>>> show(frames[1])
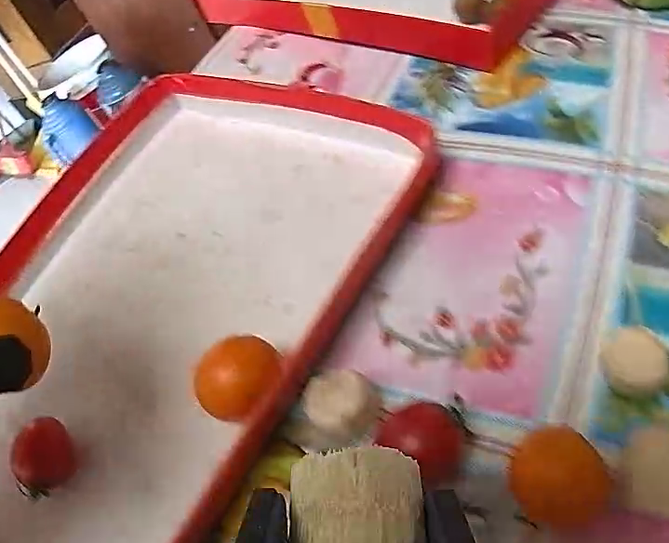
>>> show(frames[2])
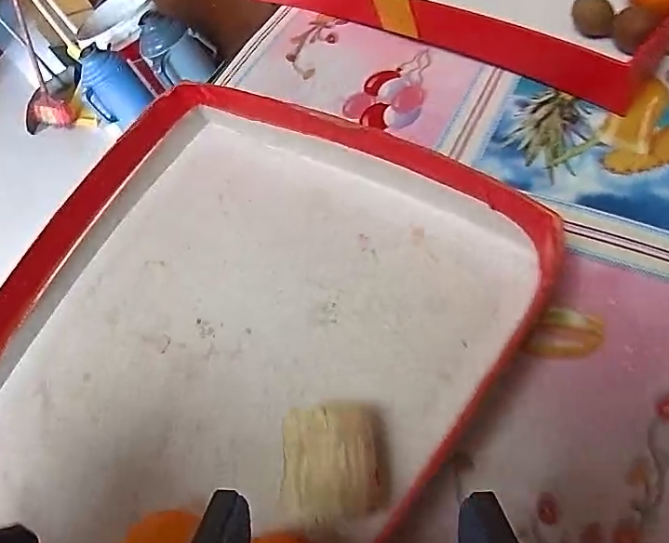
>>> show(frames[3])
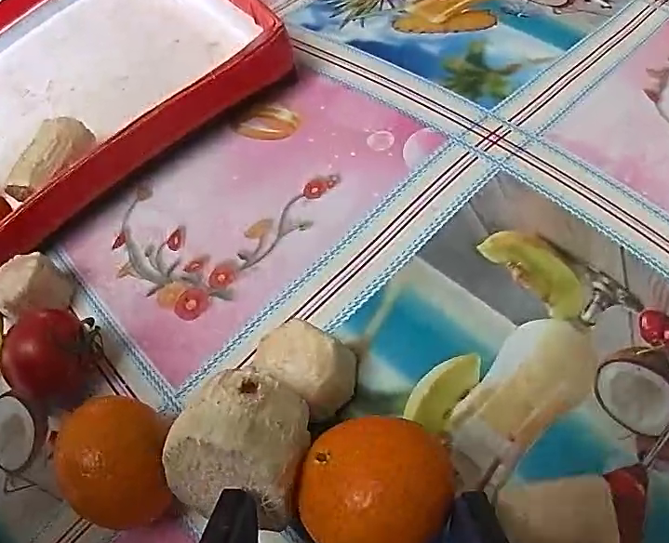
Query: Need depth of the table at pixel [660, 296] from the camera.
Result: 15.2 cm
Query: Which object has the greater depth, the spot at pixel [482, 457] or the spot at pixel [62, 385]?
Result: the spot at pixel [62, 385]
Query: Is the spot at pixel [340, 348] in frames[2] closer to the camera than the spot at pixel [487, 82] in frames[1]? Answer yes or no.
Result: yes
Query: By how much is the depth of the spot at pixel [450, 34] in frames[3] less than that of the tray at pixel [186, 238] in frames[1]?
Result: 6.3 cm
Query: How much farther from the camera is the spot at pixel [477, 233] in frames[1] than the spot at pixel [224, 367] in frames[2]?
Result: 4.2 cm
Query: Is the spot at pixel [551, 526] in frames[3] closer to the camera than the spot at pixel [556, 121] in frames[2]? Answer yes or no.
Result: yes
